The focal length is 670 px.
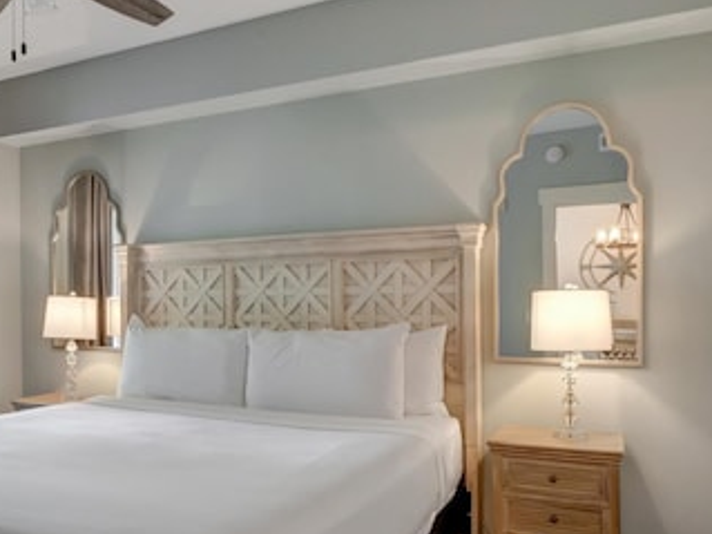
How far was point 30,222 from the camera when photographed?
15.2ft

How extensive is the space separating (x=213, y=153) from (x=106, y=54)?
895 mm

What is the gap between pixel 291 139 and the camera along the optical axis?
3.83m

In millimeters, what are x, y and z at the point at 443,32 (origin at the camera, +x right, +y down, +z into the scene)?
(381, -1077, 3256)

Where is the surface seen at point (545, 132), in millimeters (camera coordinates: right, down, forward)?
(862, -616, 3319)

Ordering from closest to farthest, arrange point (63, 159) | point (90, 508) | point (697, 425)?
point (90, 508), point (697, 425), point (63, 159)

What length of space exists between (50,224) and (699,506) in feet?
13.6

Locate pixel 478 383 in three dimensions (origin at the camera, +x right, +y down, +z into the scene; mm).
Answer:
(571, 563, 3291)

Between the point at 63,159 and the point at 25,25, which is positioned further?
the point at 63,159

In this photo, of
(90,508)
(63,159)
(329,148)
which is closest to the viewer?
(90,508)

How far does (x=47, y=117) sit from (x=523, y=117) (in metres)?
2.92

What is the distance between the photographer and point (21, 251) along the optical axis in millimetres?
4650

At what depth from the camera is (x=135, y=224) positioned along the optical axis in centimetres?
423

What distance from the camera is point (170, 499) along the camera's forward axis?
1.74 metres

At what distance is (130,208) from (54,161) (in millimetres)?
794

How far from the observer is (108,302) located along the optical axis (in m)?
4.29

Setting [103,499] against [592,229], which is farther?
[592,229]

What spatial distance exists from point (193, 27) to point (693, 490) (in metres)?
3.32

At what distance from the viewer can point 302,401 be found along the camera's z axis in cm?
313

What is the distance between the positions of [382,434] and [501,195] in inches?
53.2

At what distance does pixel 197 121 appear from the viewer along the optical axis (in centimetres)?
408

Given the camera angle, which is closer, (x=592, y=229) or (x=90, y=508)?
(x=90, y=508)

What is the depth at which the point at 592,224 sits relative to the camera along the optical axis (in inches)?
127
